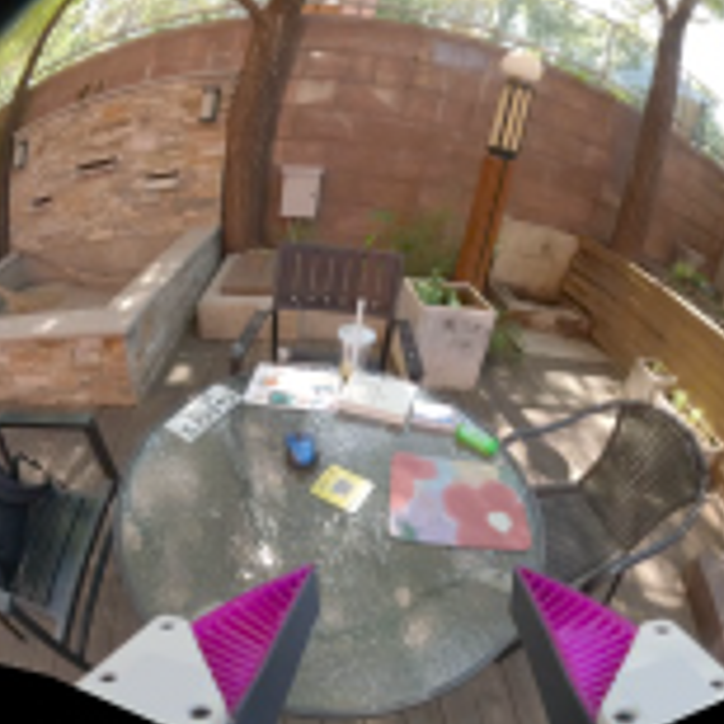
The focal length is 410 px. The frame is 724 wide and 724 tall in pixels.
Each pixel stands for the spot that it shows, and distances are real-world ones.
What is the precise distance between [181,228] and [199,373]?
170.8 centimetres

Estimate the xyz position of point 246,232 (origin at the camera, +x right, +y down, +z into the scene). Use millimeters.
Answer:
(-972, -1092, 3225)

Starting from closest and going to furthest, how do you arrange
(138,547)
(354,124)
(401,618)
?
(401,618), (138,547), (354,124)

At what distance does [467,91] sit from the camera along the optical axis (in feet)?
9.662

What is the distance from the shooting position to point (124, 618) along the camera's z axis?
40.49 inches

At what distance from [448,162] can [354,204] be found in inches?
35.94

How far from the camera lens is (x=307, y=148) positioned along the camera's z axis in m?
3.182

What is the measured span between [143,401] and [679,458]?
231.3cm

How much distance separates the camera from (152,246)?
3.214m

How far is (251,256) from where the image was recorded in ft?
10.153

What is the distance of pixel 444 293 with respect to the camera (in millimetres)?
2285

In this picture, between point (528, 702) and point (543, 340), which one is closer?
point (528, 702)

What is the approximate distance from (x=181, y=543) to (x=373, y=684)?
0.358 meters

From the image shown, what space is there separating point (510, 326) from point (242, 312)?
206.8cm

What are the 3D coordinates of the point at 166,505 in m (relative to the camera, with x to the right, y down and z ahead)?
(-0.340, 0.228, 0.613)

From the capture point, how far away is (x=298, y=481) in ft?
2.301

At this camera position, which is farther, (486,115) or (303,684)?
(486,115)

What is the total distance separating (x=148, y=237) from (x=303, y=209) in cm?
141.2

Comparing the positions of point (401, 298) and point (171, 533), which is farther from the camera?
point (401, 298)

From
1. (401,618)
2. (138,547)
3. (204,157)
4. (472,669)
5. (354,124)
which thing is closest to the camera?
(472,669)

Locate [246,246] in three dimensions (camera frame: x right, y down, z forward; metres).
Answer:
(-0.975, -0.980, 3.270)

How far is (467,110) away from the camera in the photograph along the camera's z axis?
3.041m

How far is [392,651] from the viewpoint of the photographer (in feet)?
1.460
